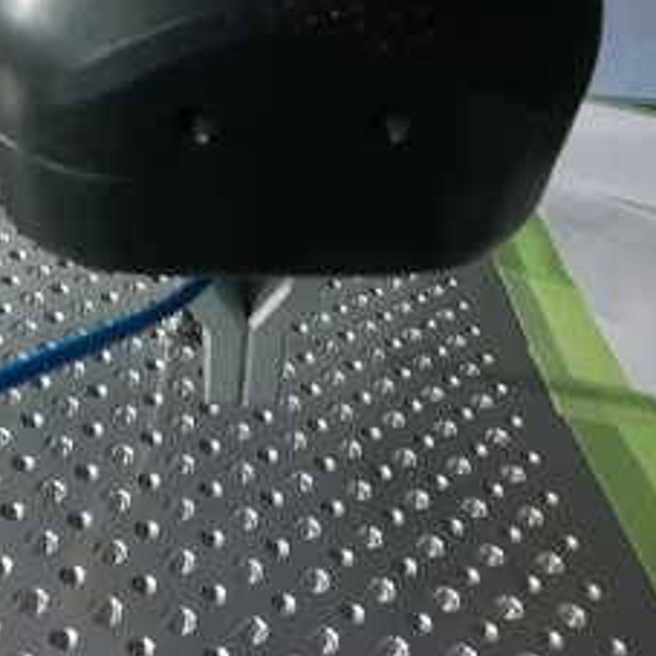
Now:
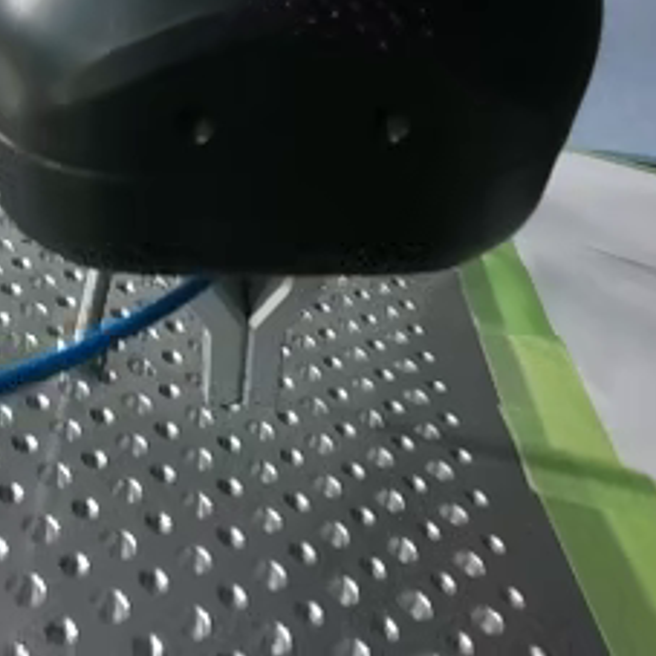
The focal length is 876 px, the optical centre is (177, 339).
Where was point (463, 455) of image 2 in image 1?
[500, 388]
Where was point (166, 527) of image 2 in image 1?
[271, 457]
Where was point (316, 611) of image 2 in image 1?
[396, 514]
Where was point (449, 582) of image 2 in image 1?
[498, 488]
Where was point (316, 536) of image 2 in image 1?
[389, 458]
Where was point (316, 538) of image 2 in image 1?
[389, 460]
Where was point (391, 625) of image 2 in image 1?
[457, 523]
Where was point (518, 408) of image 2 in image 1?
[543, 346]
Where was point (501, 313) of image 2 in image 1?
[522, 261]
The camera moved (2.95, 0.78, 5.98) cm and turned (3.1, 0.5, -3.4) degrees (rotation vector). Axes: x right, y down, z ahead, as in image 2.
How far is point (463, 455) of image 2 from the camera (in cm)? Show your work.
Match in image 1: (500, 388)
Lens distortion: small
With the camera's turn undone = (500, 388) rotated by (-3.1, -0.5, 3.4) degrees = (488, 454)
Parallax in x = 488 - 463 = 25 px
Pixels from centre = 488 - 177 = 311 px
Depth = (focal length * move right - pixels from centre * move ahead) / parallax = (876 * 2.95 - 311 * 5.98) / 25 = (2584.2 - 1859.78) / 25 = 724.42 / 25 = 29.0 cm
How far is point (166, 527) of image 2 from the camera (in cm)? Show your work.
Match in image 1: (271, 457)
Lens distortion: small
With the camera's turn undone = (271, 457) rotated by (-3.1, -0.5, 3.4) degrees = (255, 511)
Parallax in x = 255 - 166 = 89 px
Pixels from centre = 255 - 177 = 78 px
Depth = (focal length * move right - pixels from centre * move ahead) / parallax = (876 * 2.95 - 78 * 5.98) / 89 = (2584.2 - 466.44) / 89 = 2117.76 / 89 = 23.8 cm
